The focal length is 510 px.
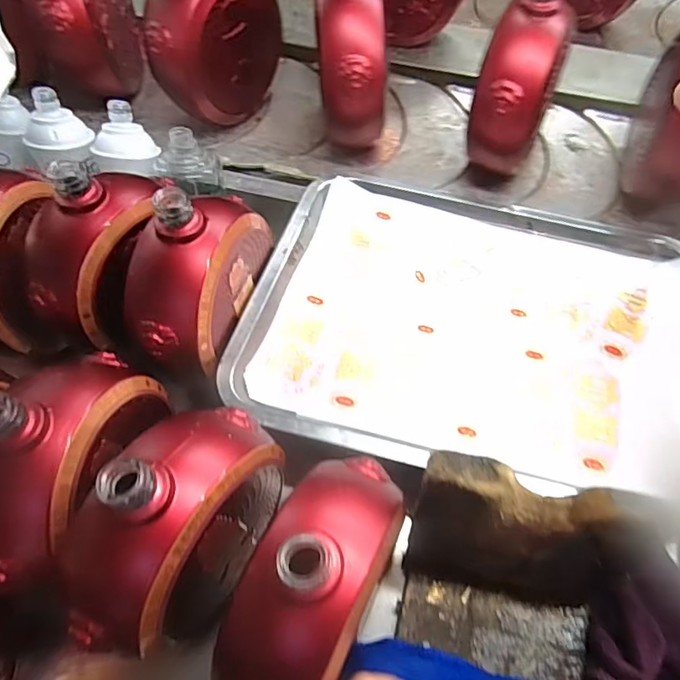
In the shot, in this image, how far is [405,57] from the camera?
605 millimetres

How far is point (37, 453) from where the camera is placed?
266 mm

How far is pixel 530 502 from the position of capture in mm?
254

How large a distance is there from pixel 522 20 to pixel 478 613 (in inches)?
17.82

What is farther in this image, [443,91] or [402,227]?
[443,91]

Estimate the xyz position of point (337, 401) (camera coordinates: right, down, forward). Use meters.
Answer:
(0.001, 0.045, 0.359)

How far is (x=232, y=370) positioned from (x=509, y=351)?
0.680 ft

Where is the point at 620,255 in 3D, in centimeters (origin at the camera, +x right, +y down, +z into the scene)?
(24.3, -7.1, 42.0)

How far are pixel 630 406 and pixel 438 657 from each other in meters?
0.217

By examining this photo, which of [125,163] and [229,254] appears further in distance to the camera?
[125,163]

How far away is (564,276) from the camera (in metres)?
0.416

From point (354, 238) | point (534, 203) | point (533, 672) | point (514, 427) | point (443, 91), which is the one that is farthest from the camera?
point (443, 91)

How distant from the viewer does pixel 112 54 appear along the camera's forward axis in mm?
546

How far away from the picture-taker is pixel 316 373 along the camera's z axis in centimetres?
37.5

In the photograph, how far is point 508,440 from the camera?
33.8 cm

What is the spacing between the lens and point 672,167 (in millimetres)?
429

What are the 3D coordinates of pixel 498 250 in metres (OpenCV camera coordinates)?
(0.140, -0.076, 0.434)

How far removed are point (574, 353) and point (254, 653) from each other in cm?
30.0

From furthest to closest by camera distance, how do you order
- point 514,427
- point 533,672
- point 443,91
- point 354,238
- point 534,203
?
1. point 443,91
2. point 534,203
3. point 354,238
4. point 514,427
5. point 533,672

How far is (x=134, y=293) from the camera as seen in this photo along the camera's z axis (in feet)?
1.153

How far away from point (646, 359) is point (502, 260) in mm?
140

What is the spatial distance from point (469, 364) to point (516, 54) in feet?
0.849
